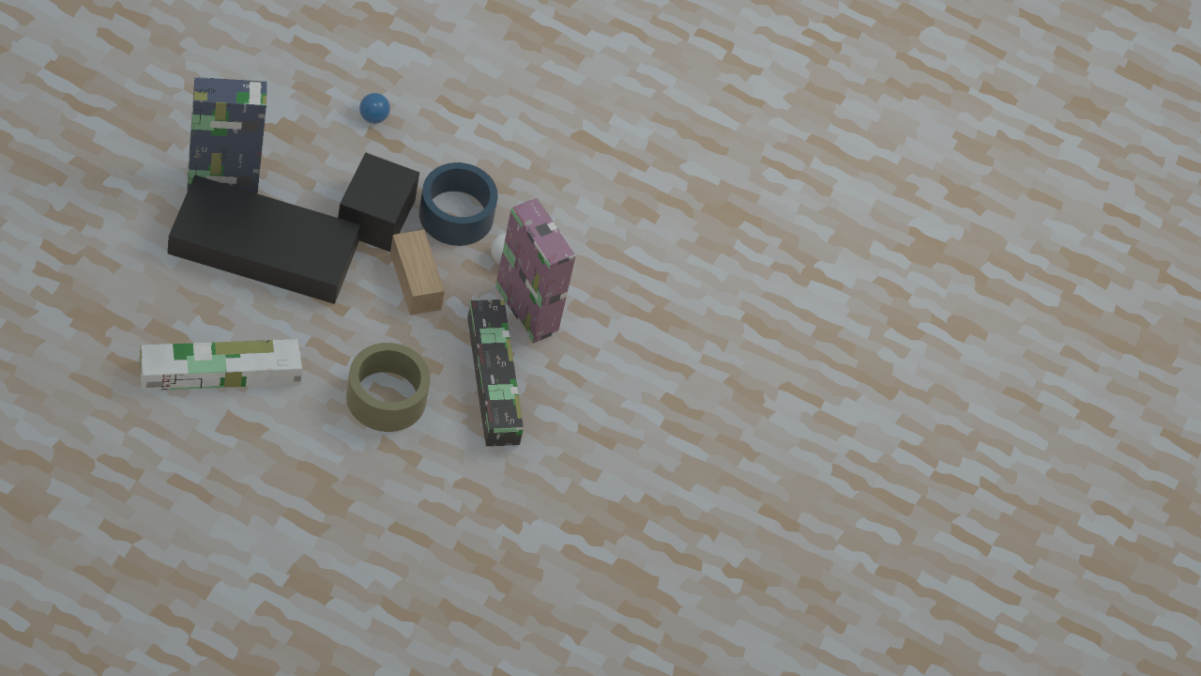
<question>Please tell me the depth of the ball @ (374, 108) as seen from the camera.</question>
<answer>around 14.8 feet</answer>
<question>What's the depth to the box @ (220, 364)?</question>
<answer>around 14.0 feet</answer>
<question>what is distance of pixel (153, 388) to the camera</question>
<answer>around 14.0 feet</answer>
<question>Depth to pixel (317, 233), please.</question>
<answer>around 14.4 feet</answer>
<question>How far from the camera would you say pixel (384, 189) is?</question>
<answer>around 14.5 feet</answer>
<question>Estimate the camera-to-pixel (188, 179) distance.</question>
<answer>around 14.5 feet</answer>
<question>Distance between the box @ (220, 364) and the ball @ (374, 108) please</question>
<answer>around 1.5 feet</answer>
